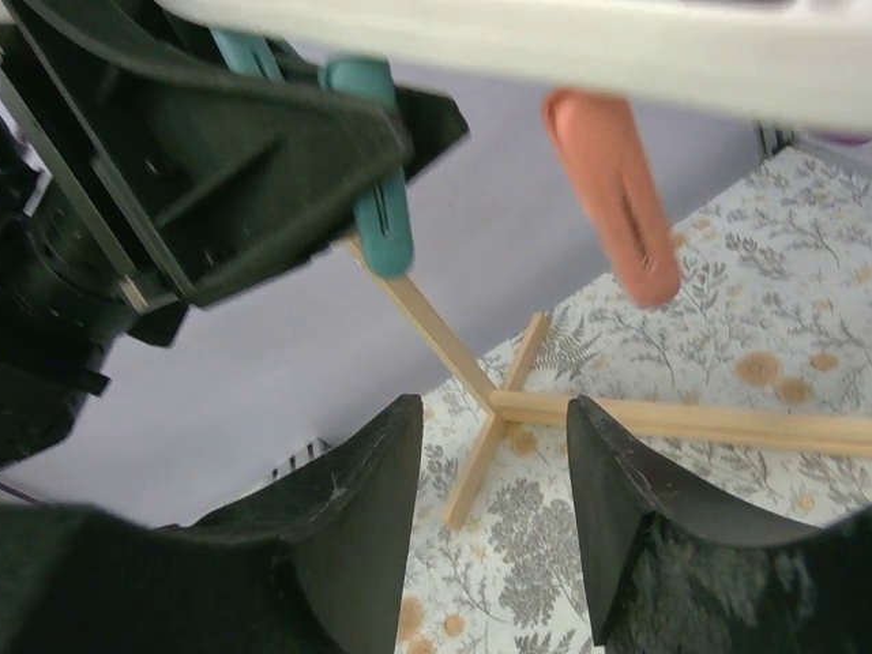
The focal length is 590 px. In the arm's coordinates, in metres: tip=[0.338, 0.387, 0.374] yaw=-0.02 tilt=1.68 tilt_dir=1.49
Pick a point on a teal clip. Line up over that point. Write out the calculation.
Teal clip: pixel (378, 205)
Where the gripper would land: below the picture
Error right in the picture ≈ -0.012 m
Error up in the picture ≈ 0.041 m
Picture right, in the arm's axes = (cos(yaw), sin(yaw)) = (cos(-0.02), sin(-0.02)) = (1.000, -0.020)
Picture up, in the arm's axes = (-sin(yaw), cos(yaw)) = (0.020, 1.000)
Move = error right × picture right + error up × picture up = -0.012 × (1.000, -0.020) + 0.041 × (0.020, 1.000) = (-0.011, 0.041) m
Target = tip + move = (0.338, 0.387) + (-0.011, 0.041) = (0.327, 0.428) m
Length of the move = √((-0.011)² + 0.041²) = 0.042 m
Lined up before the move (within 0.02 m)? 0.042 ≥ 0.02, so no
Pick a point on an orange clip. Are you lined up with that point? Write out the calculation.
Orange clip: pixel (616, 205)
Where the gripper would land: below the picture
Error right in the picture ≈ 0.046 m
Error up in the picture ≈ 0.023 m
Picture right, in the arm's axes = (cos(yaw), sin(yaw)) = (cos(-0.02), sin(-0.02)) = (1.000, -0.020)
Picture up, in the arm's axes = (-sin(yaw), cos(yaw)) = (0.020, 1.000)
Move = error right × picture right + error up × picture up = 0.046 × (1.000, -0.020) + 0.023 × (0.020, 1.000) = (0.046, 0.022) m
Target = tip + move = (0.338, 0.387) + (0.046, 0.022) = (0.384, 0.409) m
Length of the move = √(0.046² + 0.022²) = 0.051 m
Lined up (within 0.02 m)? 0.051 ≥ 0.02, so no
